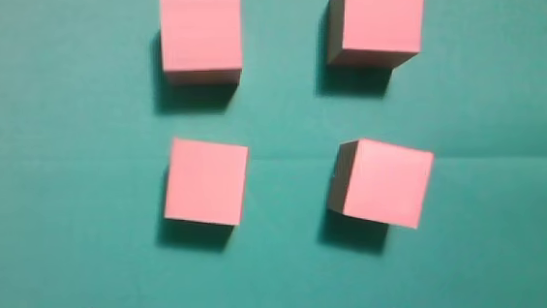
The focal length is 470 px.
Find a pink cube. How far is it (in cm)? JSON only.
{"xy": [380, 178], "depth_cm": 18.3}
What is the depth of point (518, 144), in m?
0.215
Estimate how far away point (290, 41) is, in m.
0.209
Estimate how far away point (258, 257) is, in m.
0.215
